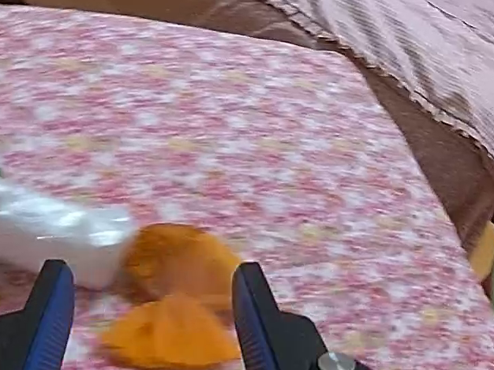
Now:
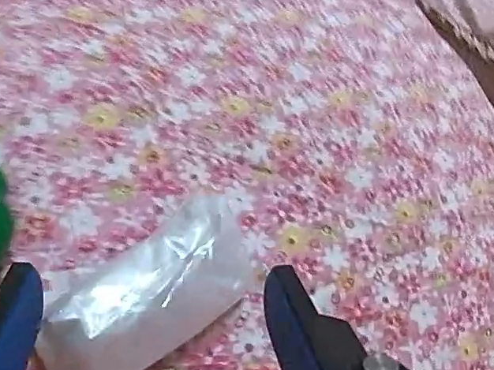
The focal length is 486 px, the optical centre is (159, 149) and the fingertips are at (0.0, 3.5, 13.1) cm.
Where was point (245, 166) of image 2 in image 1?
[181, 188]
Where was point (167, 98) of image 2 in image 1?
[126, 133]
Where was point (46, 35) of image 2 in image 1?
[40, 78]
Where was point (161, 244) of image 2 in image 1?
[110, 237]
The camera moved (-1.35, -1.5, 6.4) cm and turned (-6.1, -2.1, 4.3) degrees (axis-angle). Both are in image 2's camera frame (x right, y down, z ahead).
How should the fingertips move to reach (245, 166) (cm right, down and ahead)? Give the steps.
Match in image 1: (181, 188)
Lens distortion: small
Corrected for the turn = (181, 188) rotated by (6.1, 2.1, -4.3) degrees = (200, 134)
Shift in x = 200 − 245 = -45 px
Pixels from centre = 200 − 159 = 41 px
Depth = (focal length × move right − pixels from centre × move ahead) / shift = (486 × (-1.35) − 41 × 6.4) / (-45) = (-656.1 − 262.4) / (-45) = -918.5 / (-45) = 20.4 cm
Right of the camera = (x − centre x) × depth / focal length = (245 − 159) × 20.4 / 486 = 3.6 cm
Down from the camera = (y − centre y) × depth / focal length = (166 − 149) × 20.4 / 486 = 0.7 cm
From the fingertips = (right, down, depth) − fingertips = (3.6, 0.7, 20.4) − (0.0, 3.5, 13.1) = (3.6, -2.8, 7.3) cm
Would closing now pinch that exact spot? no
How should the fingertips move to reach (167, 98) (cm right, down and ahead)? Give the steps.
Match in image 1: (126, 133)
Lens distortion: small
Corrected for the turn = (126, 133) rotated by (6.1, 2.1, -4.3) degrees = (141, 83)
Shift in x = 141 − 167 = -26 px
Pixels from centre = 141 − 159 = -18 px
Depth = (focal length × move right − pixels from centre × move ahead) / shift = (486 × (-1.35) − (-18) × 6.4) / (-26) = (-656.1 − (-115.2)) / (-26) = -540.9 / (-26) = 20.8 cm
Right of the camera = (x − centre x) × depth / focal length = (167 − 159) × 20.8 / 486 = 0.3 cm
Down from the camera = (y − centre y) × depth / focal length = (98 − 149) × 20.8 / 486 = -2.2 cm
From the fingertips = (right, down, depth) − fingertips = (0.3, -2.2, 20.8) − (0.0, 3.5, 13.1) = (0.3, -5.7, 7.7) cm
Would closing now pinch that exact spot? no
